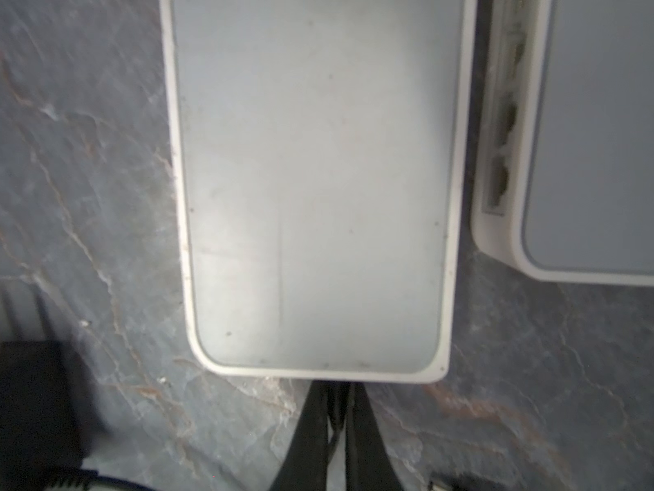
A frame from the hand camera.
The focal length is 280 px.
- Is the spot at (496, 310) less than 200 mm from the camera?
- yes
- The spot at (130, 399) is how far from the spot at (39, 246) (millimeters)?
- 61 mm or so.
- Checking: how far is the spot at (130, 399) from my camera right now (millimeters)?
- About 108 mm from the camera.
